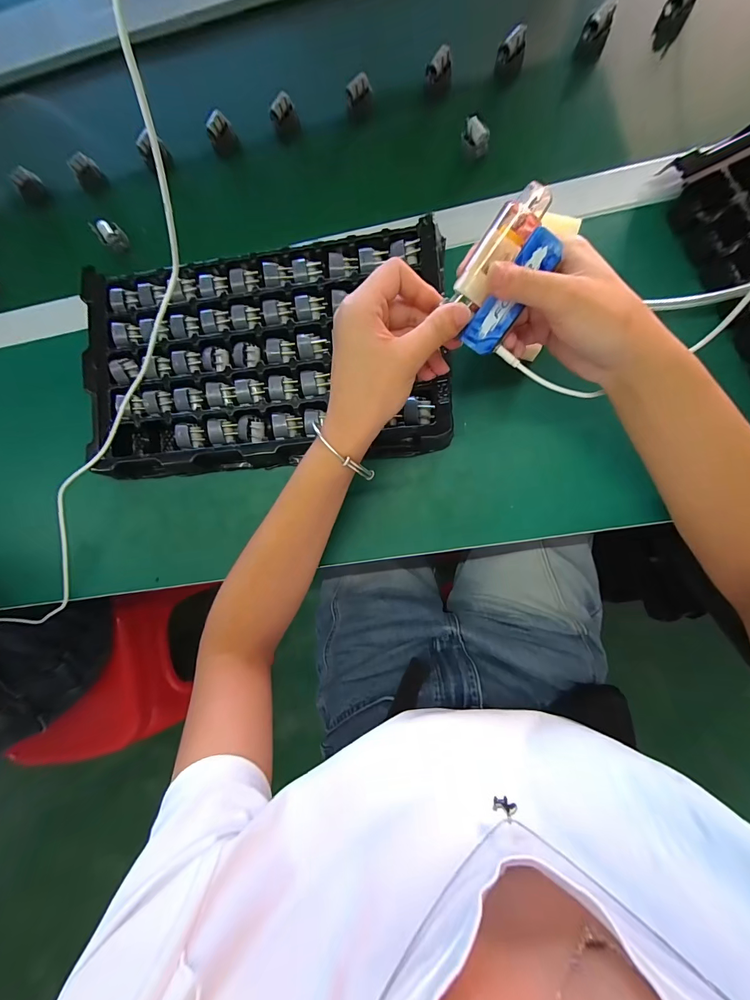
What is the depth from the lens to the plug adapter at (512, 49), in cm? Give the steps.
Opposite edges: (516, 25), (506, 82)
Physical size across the line of sight ≈ 6.0 cm
Size in the image = √((516 − 506)² + (82 − 25)²) = 58 px
Focal length ≈ 360 px
Depth = focal length × physical size / size in the image = 360 × 6.0 / 58 = 37.2 cm
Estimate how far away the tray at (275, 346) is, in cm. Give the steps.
Opposite edges: (90, 407), (450, 376)
Physical size across the line of sight ≈ 36.4 cm
Size in the image = √((450 − 90)² + (407 − 376)²) = 361 px
Depth = focal length × physical size / size in the image = 360 × 36.4 / 361 = 36.3 cm
